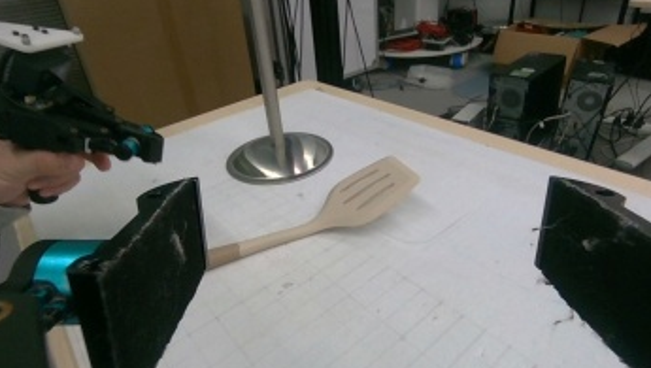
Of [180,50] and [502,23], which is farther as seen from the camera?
[502,23]

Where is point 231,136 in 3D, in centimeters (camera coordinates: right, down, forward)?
(-14.9, -7.4, 64.9)

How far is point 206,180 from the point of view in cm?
53.7

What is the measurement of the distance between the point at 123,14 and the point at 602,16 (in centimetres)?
299.9

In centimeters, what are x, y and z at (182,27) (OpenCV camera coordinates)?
(-66.6, -72.9, 190.3)

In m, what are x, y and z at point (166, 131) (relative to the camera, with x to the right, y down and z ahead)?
(-0.269, -0.090, 0.696)

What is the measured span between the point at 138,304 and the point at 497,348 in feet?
0.934

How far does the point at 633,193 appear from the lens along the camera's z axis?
0.428 metres

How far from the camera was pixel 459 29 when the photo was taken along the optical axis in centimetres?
319.3

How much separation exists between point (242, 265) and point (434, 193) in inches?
8.82

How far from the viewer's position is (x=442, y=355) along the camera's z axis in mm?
288

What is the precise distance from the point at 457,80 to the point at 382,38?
2.287 ft

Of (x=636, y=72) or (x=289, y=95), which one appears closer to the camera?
(x=289, y=95)

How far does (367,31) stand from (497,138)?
216.0 cm

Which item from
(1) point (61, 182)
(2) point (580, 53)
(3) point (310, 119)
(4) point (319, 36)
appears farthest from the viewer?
(2) point (580, 53)

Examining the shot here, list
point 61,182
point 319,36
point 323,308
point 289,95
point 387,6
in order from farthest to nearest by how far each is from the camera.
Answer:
1. point 387,6
2. point 319,36
3. point 289,95
4. point 61,182
5. point 323,308

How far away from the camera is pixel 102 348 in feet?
0.202

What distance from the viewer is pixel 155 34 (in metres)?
1.855

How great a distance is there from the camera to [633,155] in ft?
5.057

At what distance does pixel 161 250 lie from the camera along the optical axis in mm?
75

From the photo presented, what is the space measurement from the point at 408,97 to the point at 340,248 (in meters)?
2.415

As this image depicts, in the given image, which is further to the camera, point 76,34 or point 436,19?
point 436,19

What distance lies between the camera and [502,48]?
2.718m
